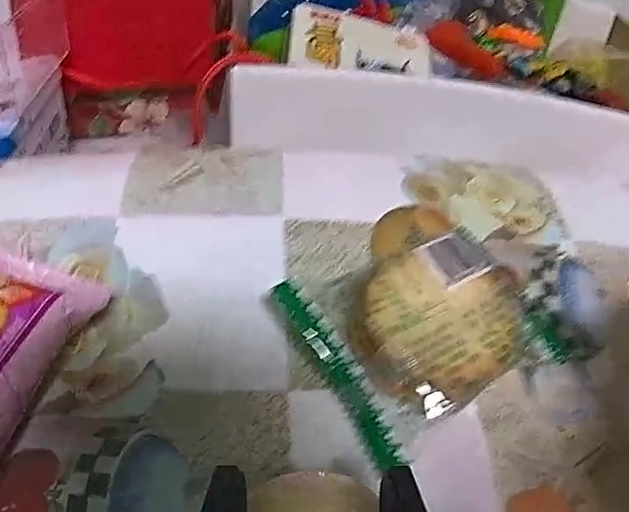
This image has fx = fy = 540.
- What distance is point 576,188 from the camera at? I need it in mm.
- It's roughly 238 mm from the lens.
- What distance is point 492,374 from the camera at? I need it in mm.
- It's roughly 149 mm from the lens.
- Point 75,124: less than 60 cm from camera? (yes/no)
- Yes.
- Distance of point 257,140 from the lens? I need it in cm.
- Point 257,140 sits about 25.9 cm away.
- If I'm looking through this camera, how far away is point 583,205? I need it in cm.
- It's about 23.0 cm away.
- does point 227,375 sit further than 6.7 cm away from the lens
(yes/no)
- Yes.
